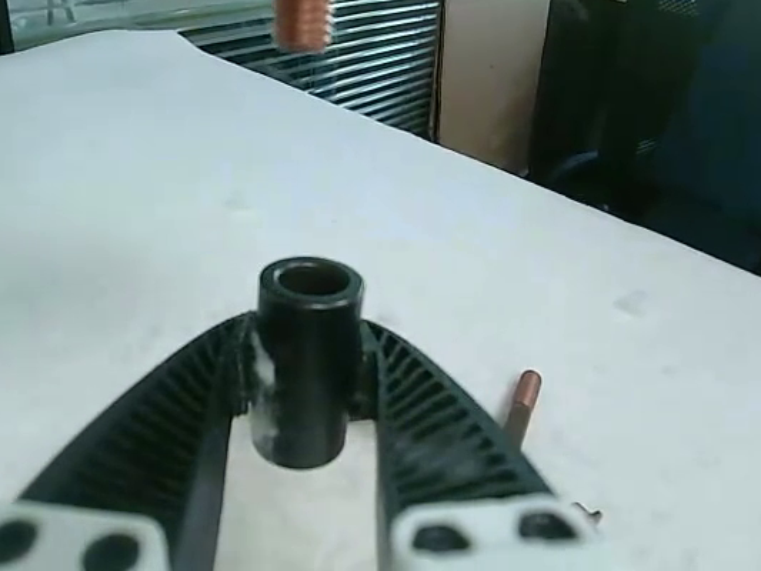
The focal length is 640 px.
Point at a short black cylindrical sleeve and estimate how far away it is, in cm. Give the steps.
Position in the image: (310, 316)
Edges: (296, 469), (309, 257)
Apparent size = sqrt((309 - 296)**2 + (469 - 257)**2) = 212 px
Real size ~ 4.3 cm
Distance = focal length * real size / apparent size = 640 * 4.3 / 212 = 13.0 cm
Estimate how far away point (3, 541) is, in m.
0.07
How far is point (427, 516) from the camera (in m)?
0.08
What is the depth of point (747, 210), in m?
0.42
